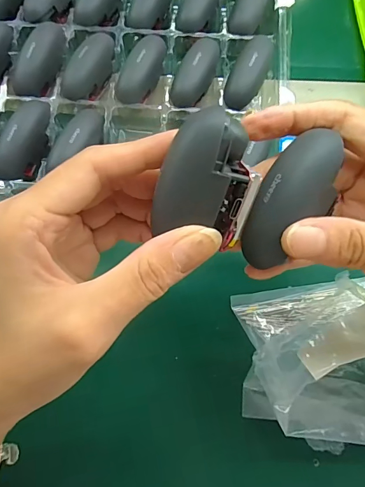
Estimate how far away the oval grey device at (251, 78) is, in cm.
29.2
